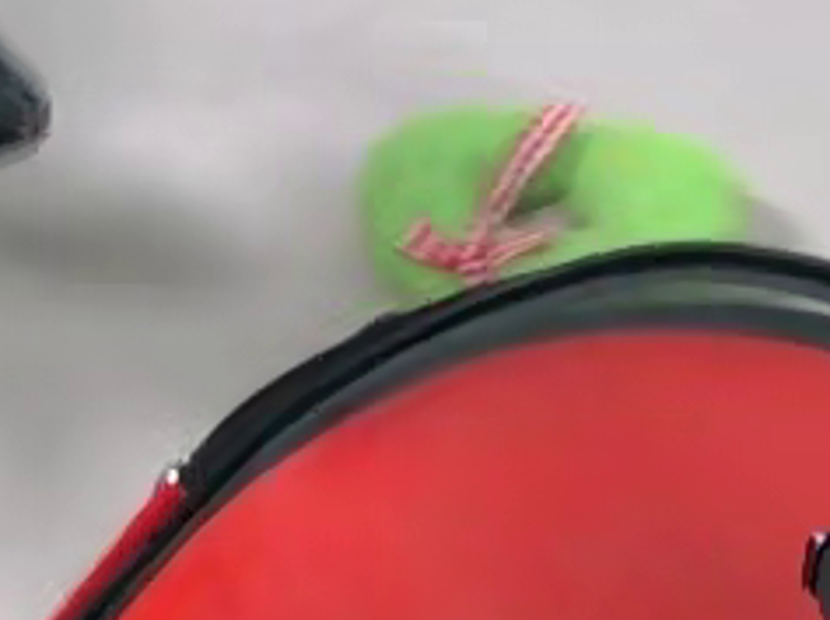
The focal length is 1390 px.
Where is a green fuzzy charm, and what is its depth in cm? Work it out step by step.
Position in the image: (607, 187)
Edge pixels: (362, 218), (713, 150)
Span in the image = sqrt((713 - 362)**2 + (218 - 150)**2) = 358 px
Real span ~ 7.3 cm
Distance = focal length * real span / span in the image = 1390 * 7.3 / 358 = 28.3 cm
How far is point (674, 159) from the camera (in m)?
0.28
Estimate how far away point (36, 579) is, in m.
0.26
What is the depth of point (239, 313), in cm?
29.2
